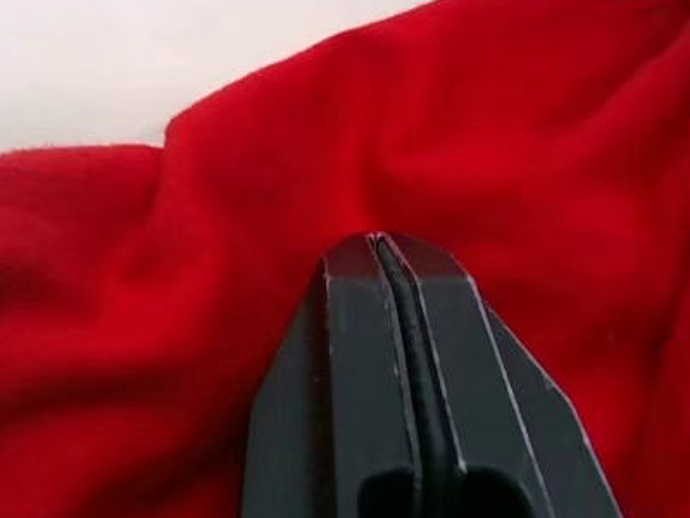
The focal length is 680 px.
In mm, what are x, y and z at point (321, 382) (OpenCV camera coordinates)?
(-2, 12, 65)

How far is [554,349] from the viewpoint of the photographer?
9.1 cm

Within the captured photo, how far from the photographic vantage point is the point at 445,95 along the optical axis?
10.9cm

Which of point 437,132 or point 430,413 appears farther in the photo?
point 437,132

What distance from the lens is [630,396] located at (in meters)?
0.091

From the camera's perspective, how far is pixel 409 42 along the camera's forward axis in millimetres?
112

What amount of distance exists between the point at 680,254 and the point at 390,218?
0.041m

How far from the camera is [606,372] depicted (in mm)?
92

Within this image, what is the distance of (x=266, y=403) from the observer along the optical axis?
6.7 cm

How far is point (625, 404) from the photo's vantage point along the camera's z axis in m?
0.090

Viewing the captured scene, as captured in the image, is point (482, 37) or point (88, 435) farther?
point (482, 37)

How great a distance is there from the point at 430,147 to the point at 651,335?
0.040 meters

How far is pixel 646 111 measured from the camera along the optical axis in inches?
4.28

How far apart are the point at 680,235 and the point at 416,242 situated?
1.71 inches

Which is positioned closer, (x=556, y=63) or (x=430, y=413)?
(x=430, y=413)

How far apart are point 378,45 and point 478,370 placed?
0.065 meters

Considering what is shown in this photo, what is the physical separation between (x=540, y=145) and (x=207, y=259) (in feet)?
0.182

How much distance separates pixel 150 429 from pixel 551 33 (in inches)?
3.65

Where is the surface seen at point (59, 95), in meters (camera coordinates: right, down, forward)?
(-0.053, -0.030, 0.120)

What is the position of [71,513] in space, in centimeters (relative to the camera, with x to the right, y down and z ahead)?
(-2.6, 2.4, 6.5)

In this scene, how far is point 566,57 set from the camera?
0.115 metres
